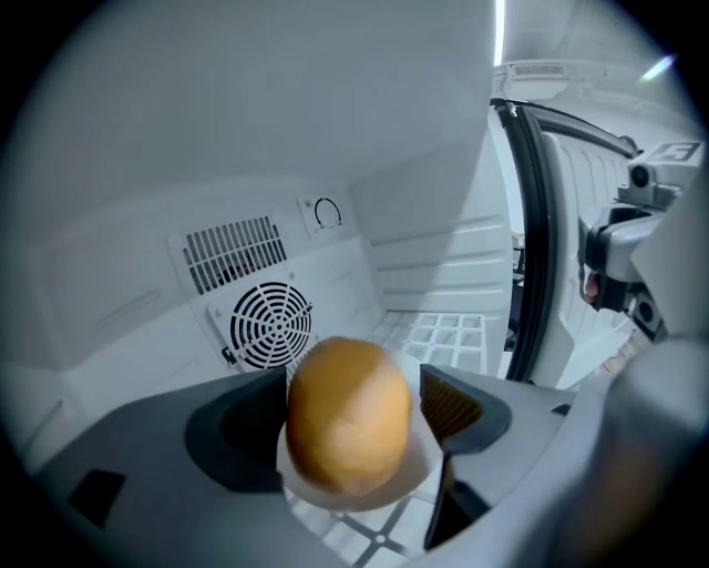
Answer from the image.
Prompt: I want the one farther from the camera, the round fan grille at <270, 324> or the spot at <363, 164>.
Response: spot at <363, 164>

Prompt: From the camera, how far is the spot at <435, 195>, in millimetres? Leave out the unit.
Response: 176

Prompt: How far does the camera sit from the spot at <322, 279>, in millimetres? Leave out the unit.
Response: 199

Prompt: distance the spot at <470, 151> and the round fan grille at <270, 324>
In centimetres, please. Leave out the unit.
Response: 27.3

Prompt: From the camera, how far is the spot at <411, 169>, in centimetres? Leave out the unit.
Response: 17.6

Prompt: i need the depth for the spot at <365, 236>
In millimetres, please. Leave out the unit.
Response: 255

